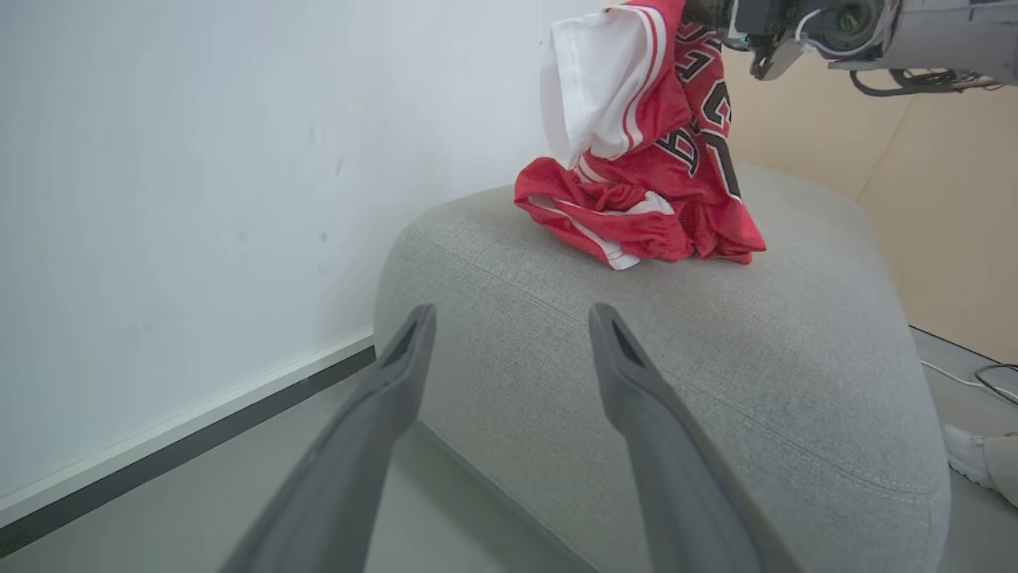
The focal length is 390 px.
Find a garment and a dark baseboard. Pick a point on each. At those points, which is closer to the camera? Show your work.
Garment: pixel (631, 192), depth ≈ 33.4 cm
Dark baseboard: pixel (104, 490), depth ≈ 39.6 cm
Comparison: 33.4 < 39.6
Closer to the camera: garment
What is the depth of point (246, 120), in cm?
37.4
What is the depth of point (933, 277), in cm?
102.7
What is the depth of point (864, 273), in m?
0.45
